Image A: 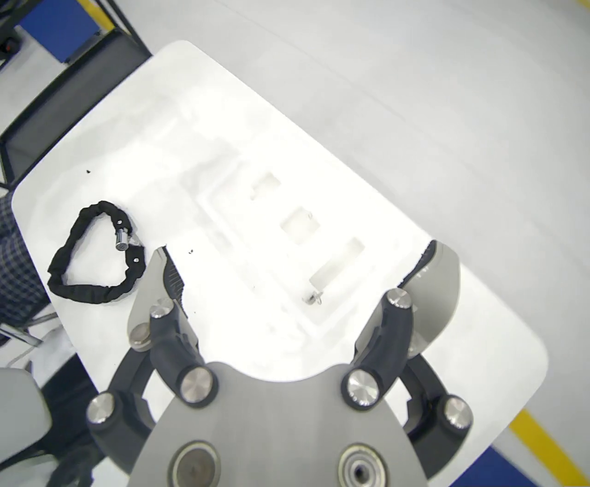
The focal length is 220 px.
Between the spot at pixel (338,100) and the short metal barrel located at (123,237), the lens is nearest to the short metal barrel located at (123,237).
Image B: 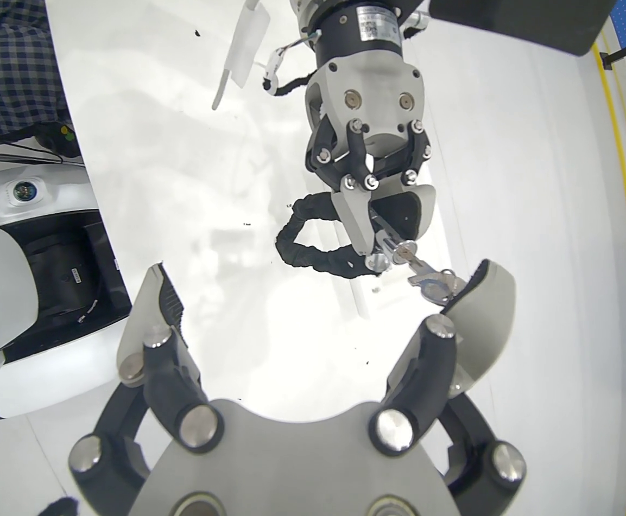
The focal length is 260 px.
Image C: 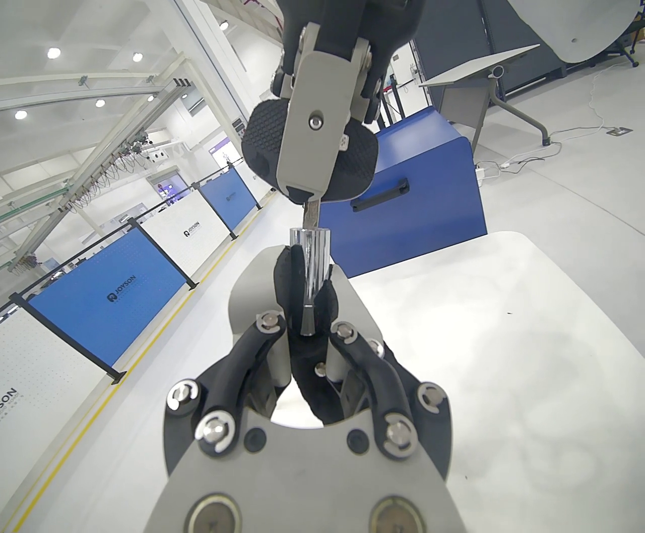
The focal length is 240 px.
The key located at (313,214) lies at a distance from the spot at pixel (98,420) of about 304.2cm.
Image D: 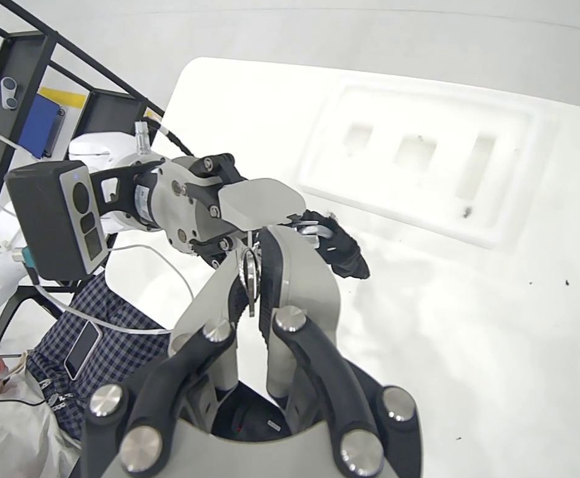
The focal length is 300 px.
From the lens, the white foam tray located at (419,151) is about 46.4cm away.
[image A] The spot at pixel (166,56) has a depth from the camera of 51.3cm.
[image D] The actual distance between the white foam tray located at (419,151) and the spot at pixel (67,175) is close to 45.9cm.
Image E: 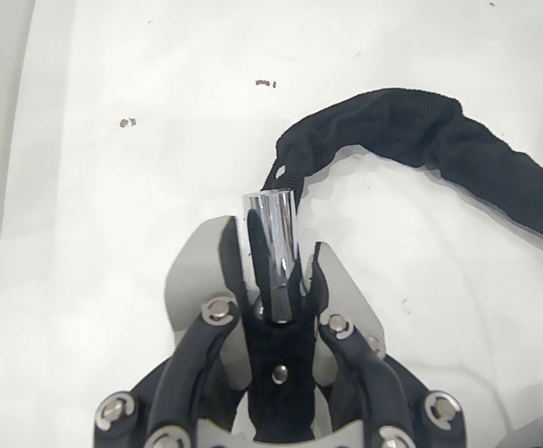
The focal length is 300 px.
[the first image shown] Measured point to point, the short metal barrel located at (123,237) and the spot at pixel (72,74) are 113.2cm apart.
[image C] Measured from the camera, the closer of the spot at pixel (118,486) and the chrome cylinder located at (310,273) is the chrome cylinder located at (310,273).
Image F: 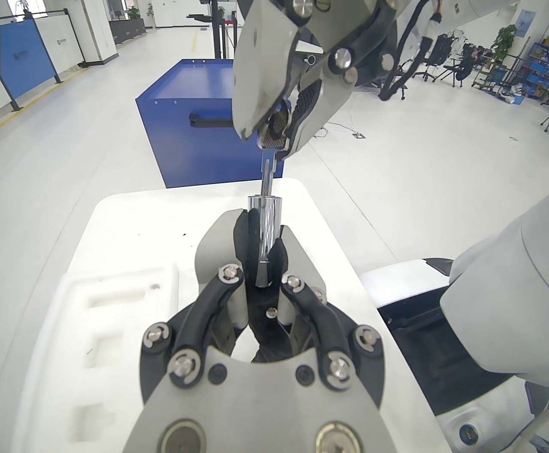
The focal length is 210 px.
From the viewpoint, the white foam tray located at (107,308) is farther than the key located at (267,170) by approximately 22.7cm.
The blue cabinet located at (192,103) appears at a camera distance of 52.9cm.
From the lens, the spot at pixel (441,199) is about 166.7cm away.
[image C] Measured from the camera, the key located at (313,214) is 11.2cm away.
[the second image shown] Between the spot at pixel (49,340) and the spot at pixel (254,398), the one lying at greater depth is the spot at pixel (49,340).
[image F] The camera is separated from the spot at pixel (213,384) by 5.6cm.
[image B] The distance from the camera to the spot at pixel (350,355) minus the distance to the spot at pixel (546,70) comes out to -103.8cm.
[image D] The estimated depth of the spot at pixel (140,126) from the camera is 25.4cm.
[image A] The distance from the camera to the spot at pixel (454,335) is 31.5cm.
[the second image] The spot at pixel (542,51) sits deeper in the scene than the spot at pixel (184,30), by 114.6cm.
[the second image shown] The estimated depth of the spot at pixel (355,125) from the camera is 15.2cm.
